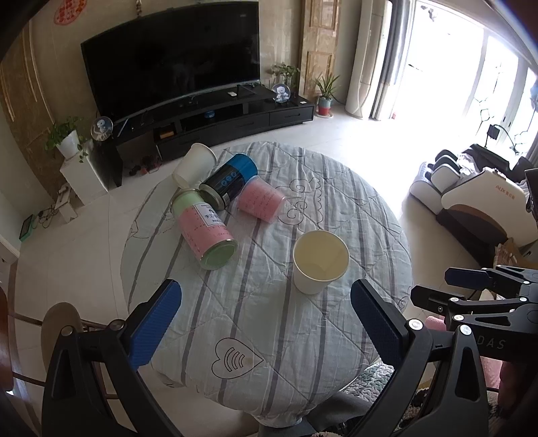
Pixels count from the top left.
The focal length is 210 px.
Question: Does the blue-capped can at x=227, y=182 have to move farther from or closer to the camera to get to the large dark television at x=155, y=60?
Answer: farther

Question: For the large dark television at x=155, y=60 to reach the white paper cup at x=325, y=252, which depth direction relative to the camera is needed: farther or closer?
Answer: closer

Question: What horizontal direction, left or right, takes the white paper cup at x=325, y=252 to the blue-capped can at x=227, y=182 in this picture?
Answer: left

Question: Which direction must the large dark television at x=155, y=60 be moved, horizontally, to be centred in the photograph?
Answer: right

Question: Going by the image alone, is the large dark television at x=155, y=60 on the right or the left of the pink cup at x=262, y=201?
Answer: left

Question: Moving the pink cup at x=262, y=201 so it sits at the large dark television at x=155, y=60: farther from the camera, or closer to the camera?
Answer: farther

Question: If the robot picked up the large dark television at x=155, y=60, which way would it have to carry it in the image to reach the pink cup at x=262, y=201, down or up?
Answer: down

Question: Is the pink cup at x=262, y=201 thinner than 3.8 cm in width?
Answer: nope

